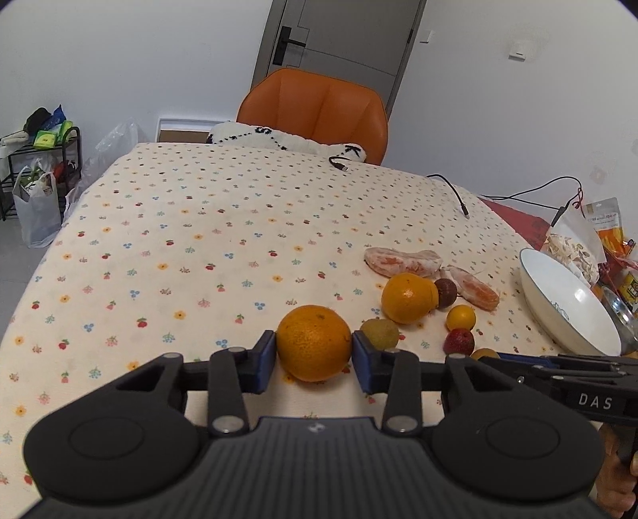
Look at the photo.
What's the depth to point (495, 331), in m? ~0.241 m.
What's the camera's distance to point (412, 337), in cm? ~21.1 cm.
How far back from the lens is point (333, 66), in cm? ~141.7 cm.
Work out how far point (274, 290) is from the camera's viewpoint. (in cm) ~21.6 cm.
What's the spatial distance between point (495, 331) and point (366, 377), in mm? ~202 mm.
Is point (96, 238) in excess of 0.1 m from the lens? Yep.
